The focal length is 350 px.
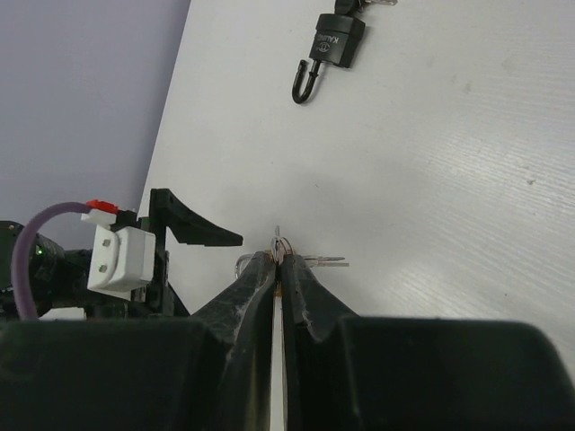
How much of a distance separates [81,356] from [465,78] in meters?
0.336

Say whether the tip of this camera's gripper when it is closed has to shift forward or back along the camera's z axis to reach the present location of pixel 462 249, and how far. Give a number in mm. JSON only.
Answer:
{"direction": "forward", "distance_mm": 135}

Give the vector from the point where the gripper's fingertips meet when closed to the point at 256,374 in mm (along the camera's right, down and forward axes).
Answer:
(-2, 5, -98)

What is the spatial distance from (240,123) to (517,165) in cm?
38.0

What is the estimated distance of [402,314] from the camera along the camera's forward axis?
31.7 centimetres

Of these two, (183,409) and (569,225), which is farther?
(569,225)

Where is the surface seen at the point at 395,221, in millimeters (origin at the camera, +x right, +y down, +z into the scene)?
(104, 8, 331)

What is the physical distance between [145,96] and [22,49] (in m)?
0.217

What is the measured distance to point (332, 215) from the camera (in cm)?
38.7

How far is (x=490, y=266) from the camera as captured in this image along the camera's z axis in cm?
26.8

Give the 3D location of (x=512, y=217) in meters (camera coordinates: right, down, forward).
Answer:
(0.169, 0.004, 0.260)

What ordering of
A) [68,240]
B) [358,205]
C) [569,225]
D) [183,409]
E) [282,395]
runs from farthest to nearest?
[68,240], [282,395], [358,205], [569,225], [183,409]

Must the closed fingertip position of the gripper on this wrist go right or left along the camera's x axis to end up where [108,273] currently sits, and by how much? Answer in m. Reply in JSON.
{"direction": "left", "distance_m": 0.128}

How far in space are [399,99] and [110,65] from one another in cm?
60.8

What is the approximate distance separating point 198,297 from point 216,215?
0.469ft

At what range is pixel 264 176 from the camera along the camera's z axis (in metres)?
0.482

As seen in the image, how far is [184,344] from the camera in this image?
31 millimetres

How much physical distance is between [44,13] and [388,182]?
0.660 meters

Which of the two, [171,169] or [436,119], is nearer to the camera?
[436,119]

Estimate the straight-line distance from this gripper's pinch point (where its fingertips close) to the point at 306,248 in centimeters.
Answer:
26.5

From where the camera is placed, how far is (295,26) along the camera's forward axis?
461mm

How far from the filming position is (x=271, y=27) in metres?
0.497

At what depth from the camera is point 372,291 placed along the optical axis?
0.342 metres

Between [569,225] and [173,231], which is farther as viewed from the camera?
[173,231]

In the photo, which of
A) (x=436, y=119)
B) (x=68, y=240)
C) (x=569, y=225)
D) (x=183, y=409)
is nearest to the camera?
(x=183, y=409)

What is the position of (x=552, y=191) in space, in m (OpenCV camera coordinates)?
(0.186, -0.015, 0.243)

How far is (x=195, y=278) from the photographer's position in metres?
0.601
